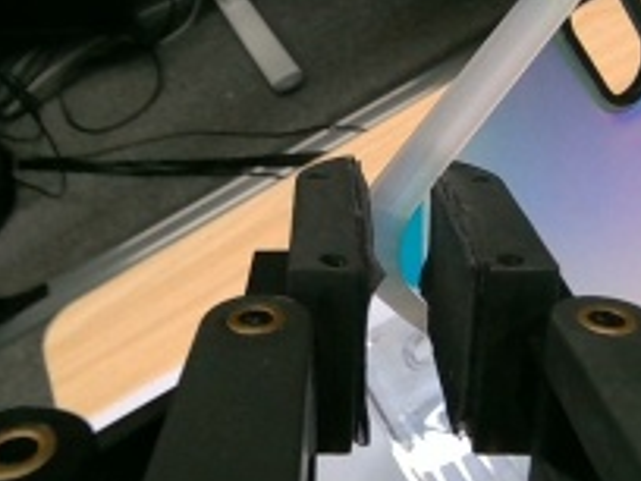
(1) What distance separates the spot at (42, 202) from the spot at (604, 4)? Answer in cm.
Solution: approx. 128.9 cm
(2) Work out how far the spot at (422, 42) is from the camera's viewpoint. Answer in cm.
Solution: approx. 139.4 cm
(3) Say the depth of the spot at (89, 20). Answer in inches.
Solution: approx. 63.6 in
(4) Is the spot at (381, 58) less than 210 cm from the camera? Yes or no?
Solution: yes
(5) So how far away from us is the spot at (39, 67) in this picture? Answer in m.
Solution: approx. 1.745 m
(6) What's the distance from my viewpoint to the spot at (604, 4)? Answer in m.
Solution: approx. 0.441 m
